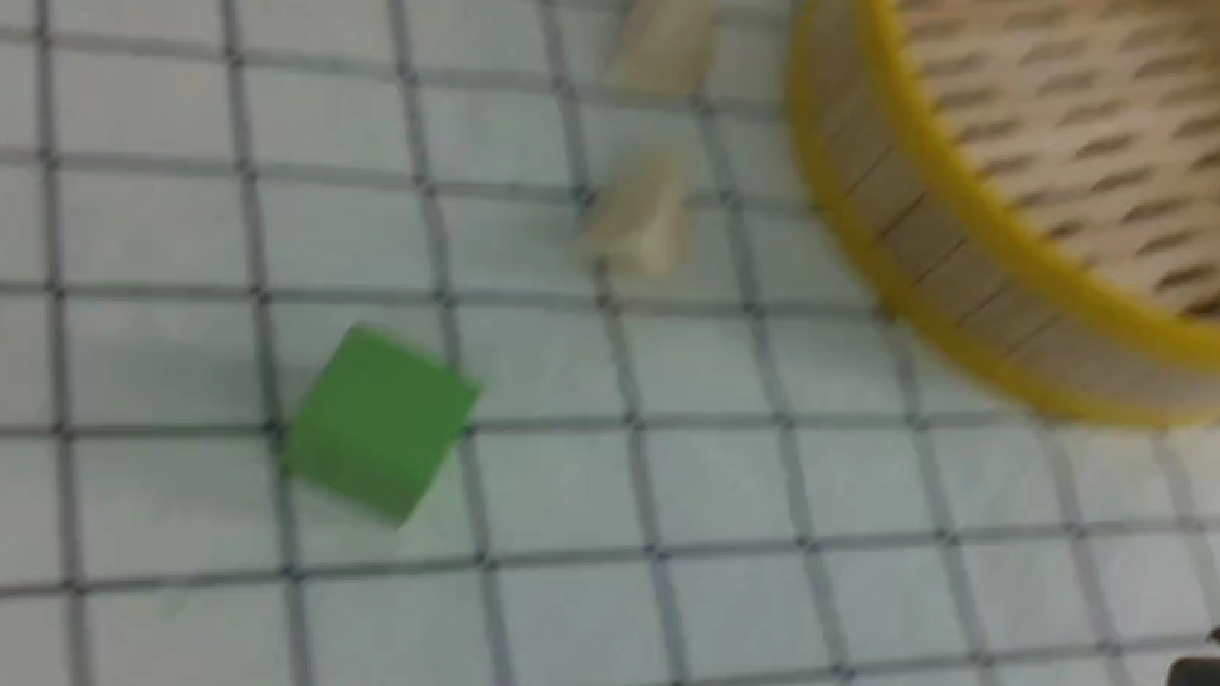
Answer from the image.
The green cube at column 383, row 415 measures 3.5 cm across.
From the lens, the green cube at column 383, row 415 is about 32.5 cm away.
